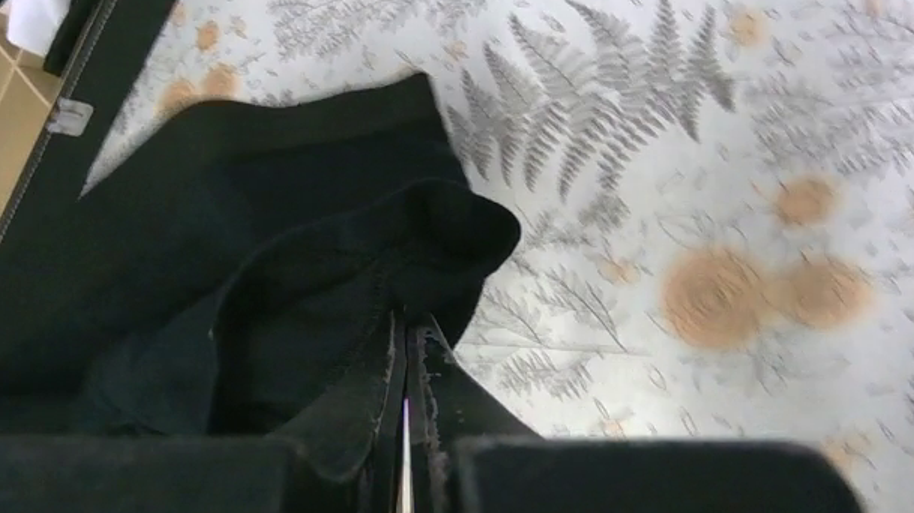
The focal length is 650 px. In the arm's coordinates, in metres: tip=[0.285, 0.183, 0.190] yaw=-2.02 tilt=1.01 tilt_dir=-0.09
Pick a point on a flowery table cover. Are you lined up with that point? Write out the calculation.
Flowery table cover: at (730, 54)
Where the gripper would land, going straight down: (602, 298)
Offset right in the picture ≈ 0.059 m
Offset up in the picture ≈ 0.110 m
Picture right, in the arm's axes = (cos(yaw), sin(yaw)) = (cos(-2.02), sin(-2.02)) = (-0.434, -0.901)
Picture up, in the arm's axes = (-sin(yaw), cos(yaw)) = (0.901, -0.434)
Move = offset right * picture right + offset up * picture up = 0.059 * (-0.434, -0.901) + 0.110 * (0.901, -0.434) = (0.074, -0.101) m
Target = tip + move = (0.285, 0.183) + (0.074, -0.101) = (0.359, 0.082) m
Distance to move = sqrt(0.074^2 + (-0.101)^2) = 0.125 m
Lined up (within 0.02 m)? 0.125 >= 0.02, so no
